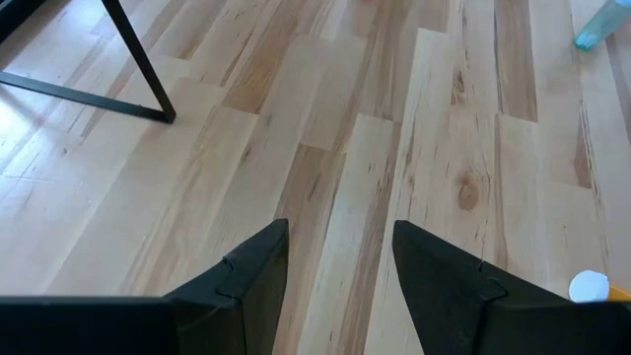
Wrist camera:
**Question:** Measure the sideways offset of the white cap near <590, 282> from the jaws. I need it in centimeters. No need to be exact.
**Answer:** Approximately 19 cm right.

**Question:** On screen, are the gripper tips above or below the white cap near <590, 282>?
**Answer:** The gripper tips appear above the white cap near <590, 282> in the photo.

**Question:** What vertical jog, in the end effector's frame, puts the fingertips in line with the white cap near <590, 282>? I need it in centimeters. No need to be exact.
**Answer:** Shift 9 cm down.

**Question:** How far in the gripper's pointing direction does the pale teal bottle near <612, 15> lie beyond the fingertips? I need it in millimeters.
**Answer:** The pale teal bottle near <612, 15>: 272 mm.

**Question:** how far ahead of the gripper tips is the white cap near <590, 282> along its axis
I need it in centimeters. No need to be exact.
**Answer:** 9 cm along the approach axis.

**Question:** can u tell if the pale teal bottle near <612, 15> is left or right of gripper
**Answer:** Hmm, right.

